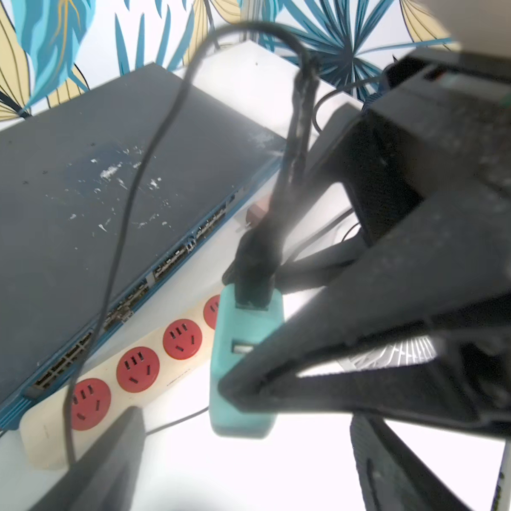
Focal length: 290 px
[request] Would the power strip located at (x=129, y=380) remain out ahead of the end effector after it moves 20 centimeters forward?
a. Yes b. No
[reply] b.
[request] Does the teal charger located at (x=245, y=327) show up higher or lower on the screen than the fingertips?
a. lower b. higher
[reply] b.
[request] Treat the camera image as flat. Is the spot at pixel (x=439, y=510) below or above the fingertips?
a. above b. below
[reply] b.
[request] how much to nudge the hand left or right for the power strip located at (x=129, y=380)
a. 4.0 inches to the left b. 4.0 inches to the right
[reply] a.
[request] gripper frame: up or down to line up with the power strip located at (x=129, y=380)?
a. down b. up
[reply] a.
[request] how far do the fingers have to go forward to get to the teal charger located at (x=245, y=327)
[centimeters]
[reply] 1.7 centimeters.
